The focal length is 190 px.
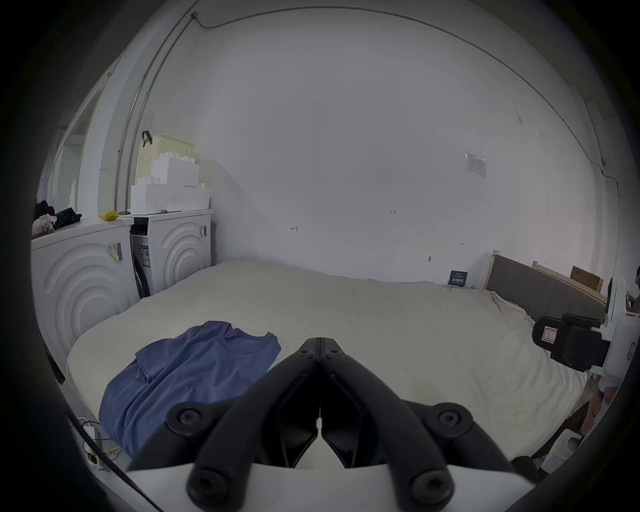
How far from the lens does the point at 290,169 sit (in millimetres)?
1182

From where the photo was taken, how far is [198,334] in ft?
1.476

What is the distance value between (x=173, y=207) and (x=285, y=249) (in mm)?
790

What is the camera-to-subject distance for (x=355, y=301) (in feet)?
2.838

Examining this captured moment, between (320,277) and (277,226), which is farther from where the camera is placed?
(277,226)

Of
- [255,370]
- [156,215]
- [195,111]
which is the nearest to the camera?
[255,370]

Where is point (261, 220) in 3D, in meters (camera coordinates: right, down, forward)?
(-0.413, -0.257, 1.278)

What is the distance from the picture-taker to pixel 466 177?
107.0 cm

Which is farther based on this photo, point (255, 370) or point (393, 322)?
point (393, 322)

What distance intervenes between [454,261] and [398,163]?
835mm

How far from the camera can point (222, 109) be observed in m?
1.094

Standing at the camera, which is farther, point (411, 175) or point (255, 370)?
point (411, 175)

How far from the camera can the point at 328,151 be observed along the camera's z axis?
113.4 cm

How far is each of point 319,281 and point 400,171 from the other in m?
0.899

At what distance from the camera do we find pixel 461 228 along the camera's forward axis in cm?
116.0

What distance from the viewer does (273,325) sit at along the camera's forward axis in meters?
0.605

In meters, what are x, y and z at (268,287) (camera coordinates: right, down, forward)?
(-0.251, 0.149, 0.892)

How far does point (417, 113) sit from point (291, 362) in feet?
5.262

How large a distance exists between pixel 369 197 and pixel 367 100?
740 mm

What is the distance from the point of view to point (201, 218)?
1.060 m

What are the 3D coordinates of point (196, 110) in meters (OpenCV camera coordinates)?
(-1.092, -1.295, 1.095)

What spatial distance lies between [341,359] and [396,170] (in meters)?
1.317

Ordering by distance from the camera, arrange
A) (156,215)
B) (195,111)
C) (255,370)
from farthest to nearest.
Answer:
(195,111), (156,215), (255,370)
